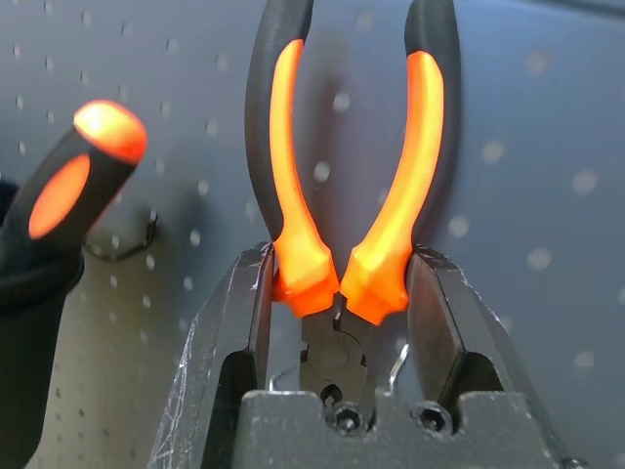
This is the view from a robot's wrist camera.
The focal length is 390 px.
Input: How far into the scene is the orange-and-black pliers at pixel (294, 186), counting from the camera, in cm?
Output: 12.1cm
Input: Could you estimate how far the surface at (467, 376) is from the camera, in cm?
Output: 9.1cm
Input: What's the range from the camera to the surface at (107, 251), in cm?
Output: 20.5cm
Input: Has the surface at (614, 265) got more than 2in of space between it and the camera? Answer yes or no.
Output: yes
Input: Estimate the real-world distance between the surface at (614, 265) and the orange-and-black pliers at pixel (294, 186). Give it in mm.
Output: 94mm
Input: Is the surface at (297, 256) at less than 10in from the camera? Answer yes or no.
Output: yes
